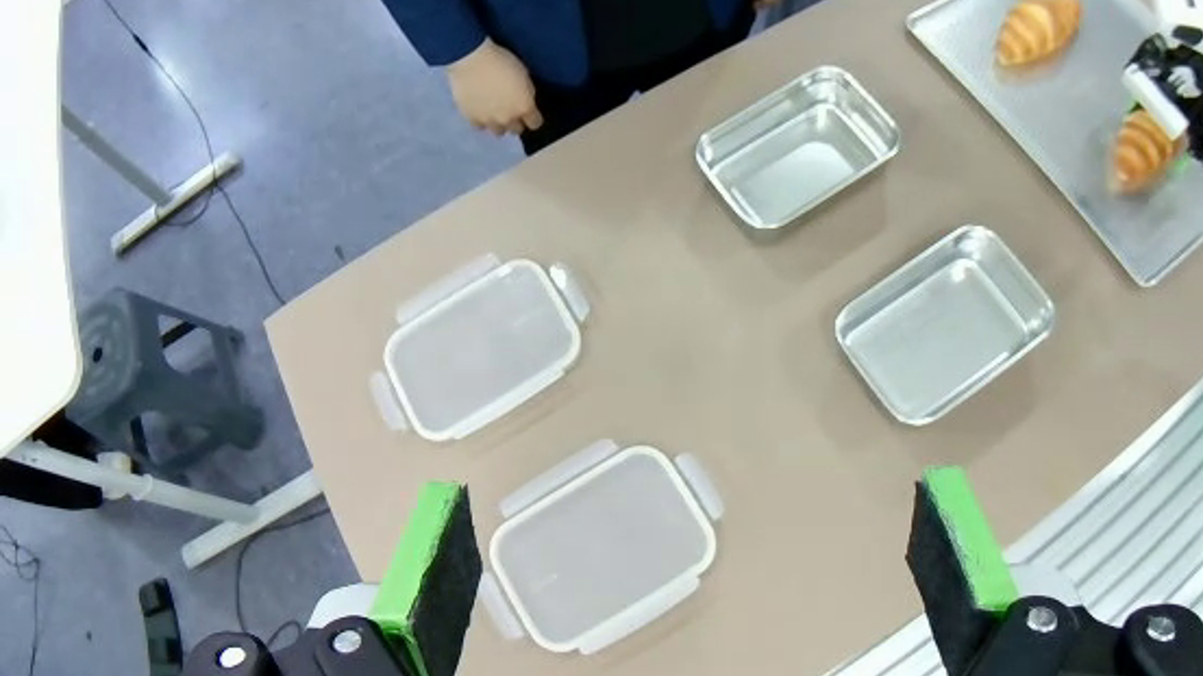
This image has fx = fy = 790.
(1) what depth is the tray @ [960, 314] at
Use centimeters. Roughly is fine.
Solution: It's 73 centimeters away.
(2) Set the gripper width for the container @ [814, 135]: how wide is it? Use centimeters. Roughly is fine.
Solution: 12 centimeters or so.
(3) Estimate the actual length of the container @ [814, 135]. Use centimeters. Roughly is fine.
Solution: About 18 centimeters.
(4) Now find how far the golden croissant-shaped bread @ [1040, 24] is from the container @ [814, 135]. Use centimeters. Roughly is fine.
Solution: My estimate is 30 centimeters.
